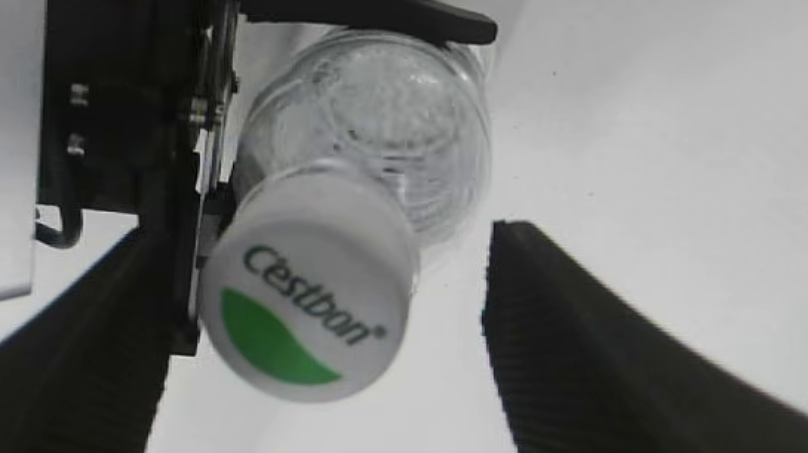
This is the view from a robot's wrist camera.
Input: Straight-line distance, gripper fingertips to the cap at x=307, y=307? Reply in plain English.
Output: The distance separating the cap at x=307, y=307 from the fingertips is 0.023 metres.
